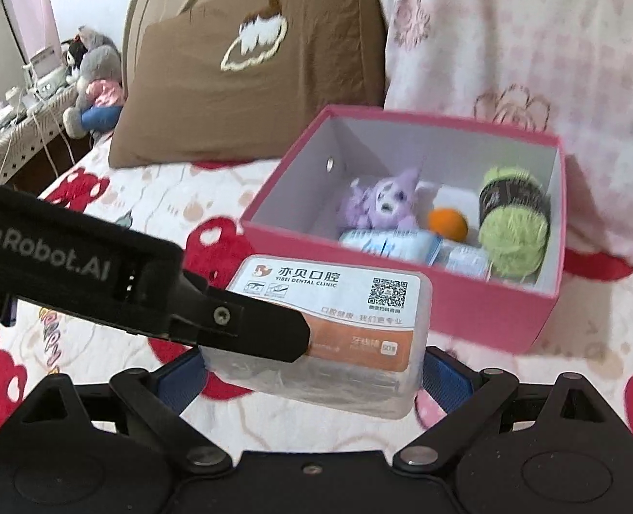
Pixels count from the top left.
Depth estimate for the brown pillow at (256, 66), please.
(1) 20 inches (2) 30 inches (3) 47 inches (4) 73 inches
1
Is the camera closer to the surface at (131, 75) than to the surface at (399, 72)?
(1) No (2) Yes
1
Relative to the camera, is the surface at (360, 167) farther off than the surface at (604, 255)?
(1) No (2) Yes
2
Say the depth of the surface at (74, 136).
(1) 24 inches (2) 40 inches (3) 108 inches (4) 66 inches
2
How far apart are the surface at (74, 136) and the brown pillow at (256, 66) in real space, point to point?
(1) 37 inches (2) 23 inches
1
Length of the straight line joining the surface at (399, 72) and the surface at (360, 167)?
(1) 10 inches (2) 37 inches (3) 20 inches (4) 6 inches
4
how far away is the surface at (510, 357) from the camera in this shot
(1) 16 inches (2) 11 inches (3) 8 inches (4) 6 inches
2
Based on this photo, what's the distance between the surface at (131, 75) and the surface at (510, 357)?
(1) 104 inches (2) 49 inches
2
